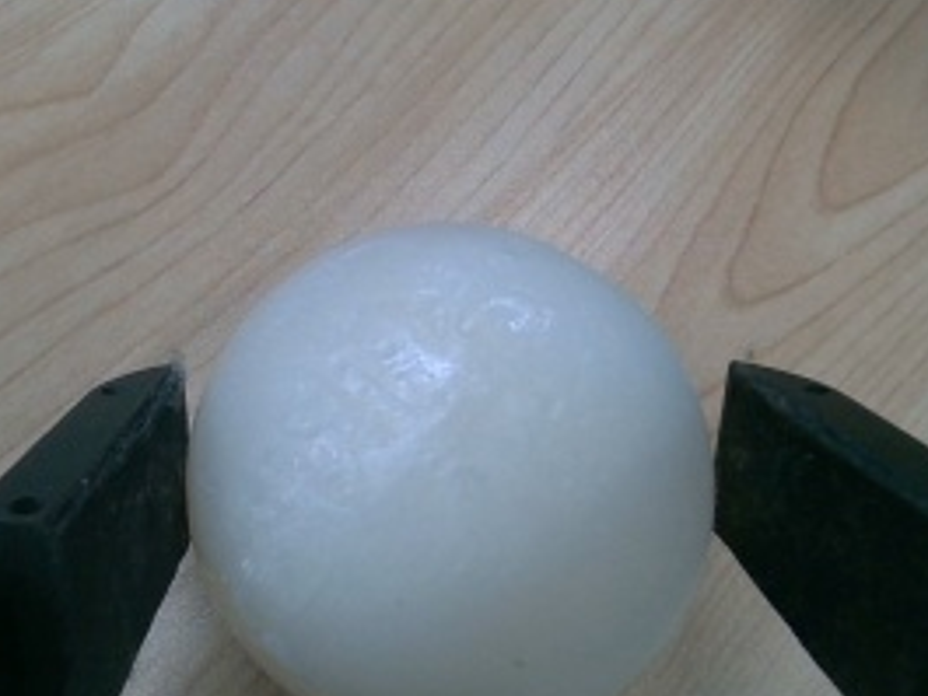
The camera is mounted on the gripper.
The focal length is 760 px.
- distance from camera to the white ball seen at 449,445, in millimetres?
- 71 mm
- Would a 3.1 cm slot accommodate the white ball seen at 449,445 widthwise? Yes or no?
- no
